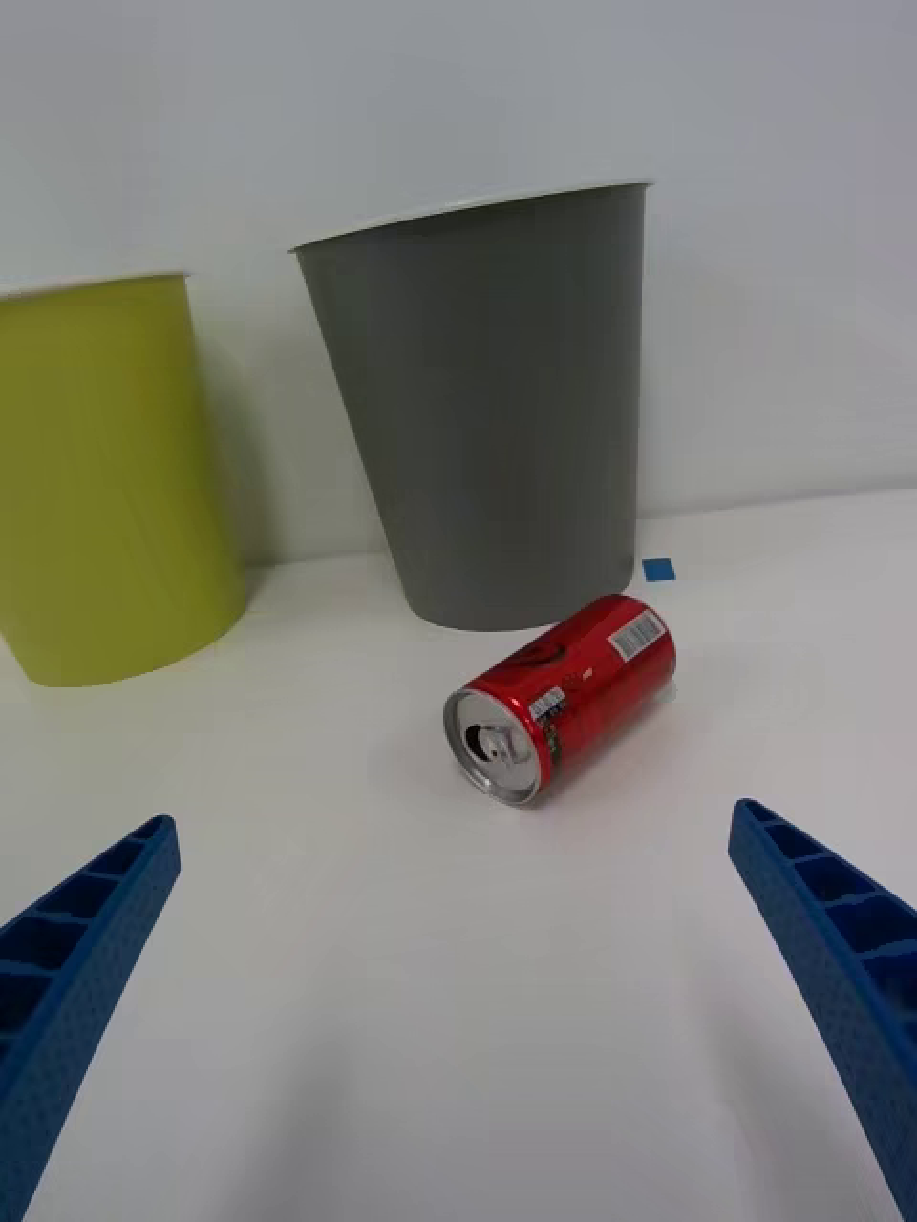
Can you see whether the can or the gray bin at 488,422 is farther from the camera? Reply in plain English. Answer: Ranking the can and the gray bin at 488,422 by depth, the farther comes out as the gray bin.
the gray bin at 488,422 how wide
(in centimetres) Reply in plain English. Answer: The gray bin at 488,422 is roughly 16.4 centimeters across.
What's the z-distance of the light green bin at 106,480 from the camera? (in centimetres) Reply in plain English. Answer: The estimated depth of the light green bin at 106,480 from the camera is 41.9 centimeters.
